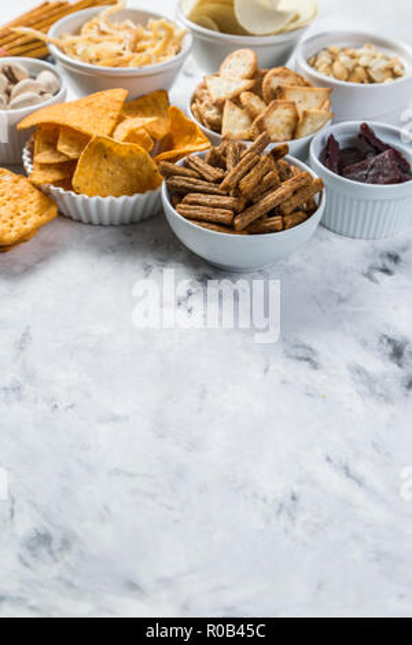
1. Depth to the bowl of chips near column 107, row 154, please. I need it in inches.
~30.9in.
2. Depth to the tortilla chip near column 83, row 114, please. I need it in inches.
~31.5in.
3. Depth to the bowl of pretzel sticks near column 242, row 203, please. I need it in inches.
~29.5in.
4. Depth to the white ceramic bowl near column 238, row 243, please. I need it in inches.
~29.2in.
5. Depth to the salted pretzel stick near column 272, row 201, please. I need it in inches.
~29.4in.
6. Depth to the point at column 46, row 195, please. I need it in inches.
~32.1in.
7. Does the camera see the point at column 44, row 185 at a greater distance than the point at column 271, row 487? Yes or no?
Yes.
